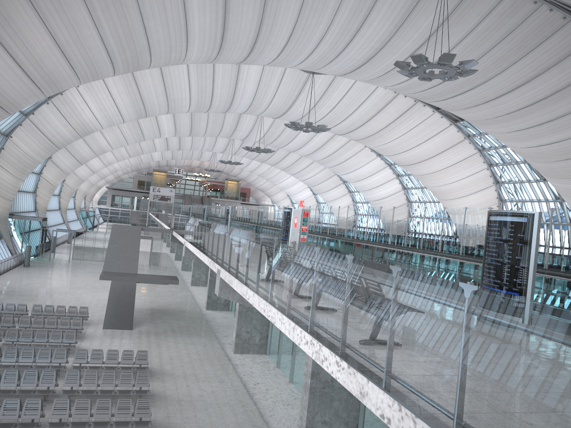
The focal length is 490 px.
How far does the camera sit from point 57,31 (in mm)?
23600

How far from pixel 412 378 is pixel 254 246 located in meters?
5.73

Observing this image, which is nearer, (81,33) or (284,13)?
(81,33)

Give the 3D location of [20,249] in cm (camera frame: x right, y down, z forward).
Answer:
(-2511, 335, 4684)

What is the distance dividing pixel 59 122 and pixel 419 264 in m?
37.5

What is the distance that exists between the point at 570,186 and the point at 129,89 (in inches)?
1442

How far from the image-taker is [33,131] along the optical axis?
40416 millimetres

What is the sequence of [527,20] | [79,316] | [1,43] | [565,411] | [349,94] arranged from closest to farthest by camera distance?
1. [565,411]
2. [1,43]
3. [79,316]
4. [527,20]
5. [349,94]

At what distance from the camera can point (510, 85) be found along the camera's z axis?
32.1m

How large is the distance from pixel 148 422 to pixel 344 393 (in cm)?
544

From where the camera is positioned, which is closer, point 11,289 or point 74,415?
point 74,415

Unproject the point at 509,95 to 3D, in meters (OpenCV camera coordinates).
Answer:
(14.98, -7.91, 33.00)

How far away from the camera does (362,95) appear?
45.5 metres

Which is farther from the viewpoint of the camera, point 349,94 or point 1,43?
point 349,94

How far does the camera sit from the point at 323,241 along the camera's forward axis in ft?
61.9

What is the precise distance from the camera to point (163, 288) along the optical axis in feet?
127

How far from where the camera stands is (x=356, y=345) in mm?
4790

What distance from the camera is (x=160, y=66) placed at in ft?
103

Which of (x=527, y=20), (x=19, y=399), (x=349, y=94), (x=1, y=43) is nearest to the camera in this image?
(x=19, y=399)

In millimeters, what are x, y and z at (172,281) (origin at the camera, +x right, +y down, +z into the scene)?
(-5429, 3215, 23657)

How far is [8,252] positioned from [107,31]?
88.5 ft

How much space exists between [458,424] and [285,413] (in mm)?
14307

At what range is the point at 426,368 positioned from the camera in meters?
3.65
